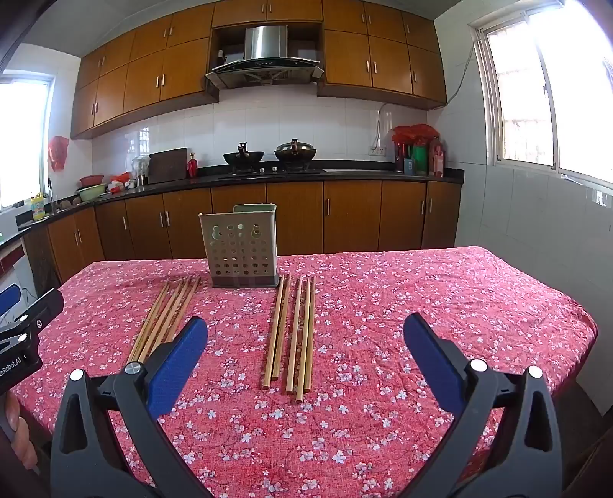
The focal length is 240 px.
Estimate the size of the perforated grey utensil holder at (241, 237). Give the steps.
Actual size ~ 15.3 cm
Edge pixels: (237, 205), (240, 287)
Size in the image = sqrt((240 - 237)**2 + (287 - 205)**2) = 82 px
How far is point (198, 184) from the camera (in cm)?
141.7
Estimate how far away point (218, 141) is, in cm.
182.7
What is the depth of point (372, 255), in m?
0.562
